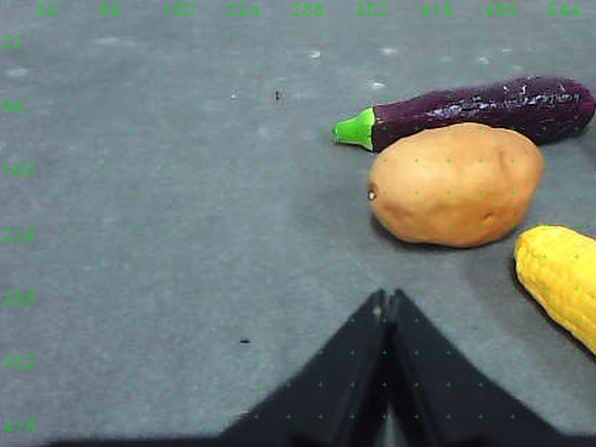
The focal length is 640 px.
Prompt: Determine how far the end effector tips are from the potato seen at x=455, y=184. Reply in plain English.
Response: The gap is 17.3 cm.

